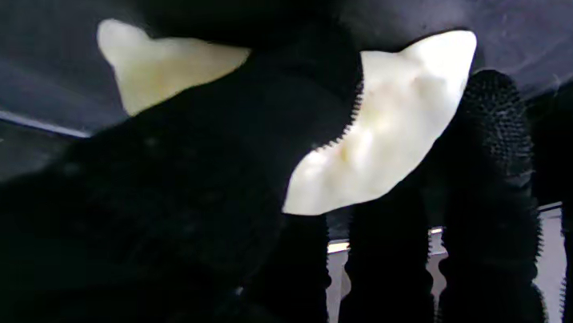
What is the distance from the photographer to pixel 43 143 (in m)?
0.136

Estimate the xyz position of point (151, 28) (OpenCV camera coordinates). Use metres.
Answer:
(-0.028, -0.028, 0.096)

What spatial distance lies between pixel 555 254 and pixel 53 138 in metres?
0.348

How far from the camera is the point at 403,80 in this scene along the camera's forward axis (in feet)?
0.347

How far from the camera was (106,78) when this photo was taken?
0.113 m

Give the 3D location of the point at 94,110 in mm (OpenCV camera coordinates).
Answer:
(-52, -15, 128)

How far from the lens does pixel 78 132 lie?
0.141 metres

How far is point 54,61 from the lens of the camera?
0.346 ft

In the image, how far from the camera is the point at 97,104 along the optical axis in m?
0.126

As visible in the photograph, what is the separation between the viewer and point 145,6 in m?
0.089

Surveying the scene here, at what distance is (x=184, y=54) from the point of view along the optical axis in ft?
0.318

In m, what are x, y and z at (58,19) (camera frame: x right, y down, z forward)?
(-0.045, -0.029, 0.092)

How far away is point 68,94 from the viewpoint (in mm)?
120
